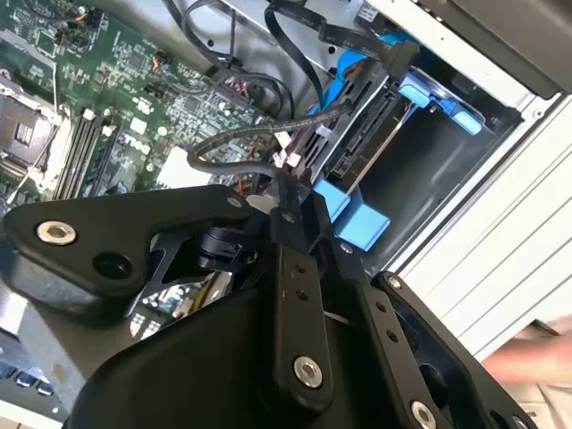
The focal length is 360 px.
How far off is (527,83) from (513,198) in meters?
0.23

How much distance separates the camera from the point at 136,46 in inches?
12.18

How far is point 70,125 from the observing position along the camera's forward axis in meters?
0.34

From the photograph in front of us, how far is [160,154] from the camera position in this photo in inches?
13.72

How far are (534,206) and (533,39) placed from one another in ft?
0.84

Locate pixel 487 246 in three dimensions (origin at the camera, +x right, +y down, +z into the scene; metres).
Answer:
(0.220, 0.036, 0.382)

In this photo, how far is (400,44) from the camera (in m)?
0.14

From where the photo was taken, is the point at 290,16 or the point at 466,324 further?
the point at 466,324

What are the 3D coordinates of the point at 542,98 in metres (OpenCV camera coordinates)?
(0.124, -0.055, 0.169)

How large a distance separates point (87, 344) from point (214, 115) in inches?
11.51

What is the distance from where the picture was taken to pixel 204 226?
3.97 inches

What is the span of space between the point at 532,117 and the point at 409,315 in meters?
0.13

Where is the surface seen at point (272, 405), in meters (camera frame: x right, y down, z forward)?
(-0.002, 0.034, 0.062)

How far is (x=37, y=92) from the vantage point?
0.33 meters

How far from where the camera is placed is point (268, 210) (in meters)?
0.12

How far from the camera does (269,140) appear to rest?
330 millimetres

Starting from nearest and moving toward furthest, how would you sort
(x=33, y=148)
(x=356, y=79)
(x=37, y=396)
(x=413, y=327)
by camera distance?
(x=413, y=327)
(x=356, y=79)
(x=37, y=396)
(x=33, y=148)

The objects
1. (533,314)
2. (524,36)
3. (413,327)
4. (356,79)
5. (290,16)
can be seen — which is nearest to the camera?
(413,327)

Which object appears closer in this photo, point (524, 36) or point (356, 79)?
point (524, 36)

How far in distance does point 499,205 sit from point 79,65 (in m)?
0.43

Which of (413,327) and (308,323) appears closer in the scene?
(308,323)

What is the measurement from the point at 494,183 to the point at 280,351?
0.36 meters

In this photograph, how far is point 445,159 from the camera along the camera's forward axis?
23.0 centimetres
